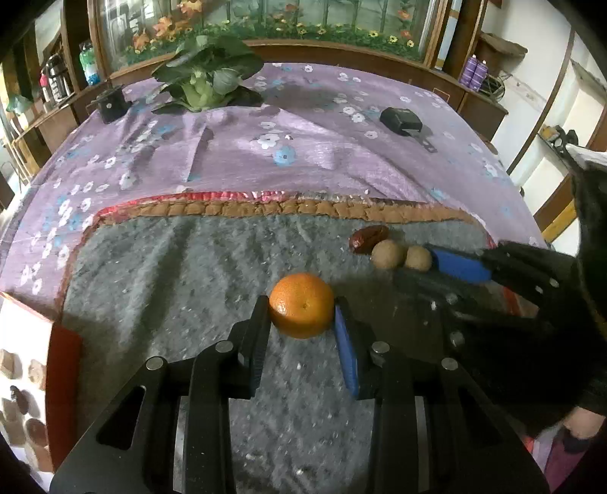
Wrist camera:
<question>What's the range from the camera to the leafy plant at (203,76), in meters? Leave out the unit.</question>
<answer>0.220</answer>
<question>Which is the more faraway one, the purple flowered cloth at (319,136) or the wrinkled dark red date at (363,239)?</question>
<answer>purple flowered cloth</answer>
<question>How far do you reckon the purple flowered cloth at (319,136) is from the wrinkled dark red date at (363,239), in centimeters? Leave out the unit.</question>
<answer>12.7</answer>
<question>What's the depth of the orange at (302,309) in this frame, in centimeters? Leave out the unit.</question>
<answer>10.5</answer>
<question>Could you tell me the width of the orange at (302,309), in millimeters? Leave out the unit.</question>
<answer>30</answer>
